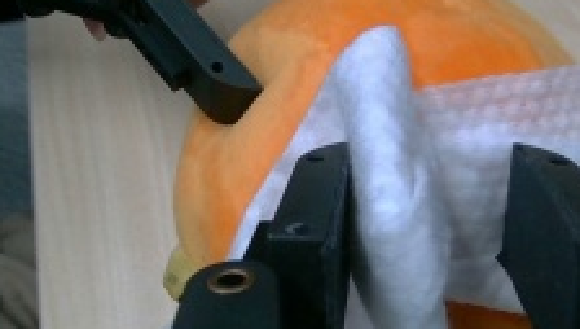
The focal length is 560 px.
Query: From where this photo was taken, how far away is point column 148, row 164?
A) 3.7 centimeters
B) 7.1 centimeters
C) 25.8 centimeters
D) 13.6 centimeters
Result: C) 25.8 centimeters
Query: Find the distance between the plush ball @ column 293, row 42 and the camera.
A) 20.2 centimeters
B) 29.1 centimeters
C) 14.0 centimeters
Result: C) 14.0 centimeters
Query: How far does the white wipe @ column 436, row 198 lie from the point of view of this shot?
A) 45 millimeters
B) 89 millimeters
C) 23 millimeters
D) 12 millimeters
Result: B) 89 millimeters
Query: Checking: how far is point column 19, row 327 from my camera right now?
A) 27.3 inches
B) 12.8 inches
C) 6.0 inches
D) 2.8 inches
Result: B) 12.8 inches
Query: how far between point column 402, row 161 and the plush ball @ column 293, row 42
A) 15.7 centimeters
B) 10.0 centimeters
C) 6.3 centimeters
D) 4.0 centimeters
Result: C) 6.3 centimeters
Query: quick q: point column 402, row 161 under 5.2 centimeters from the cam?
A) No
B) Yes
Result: A) No
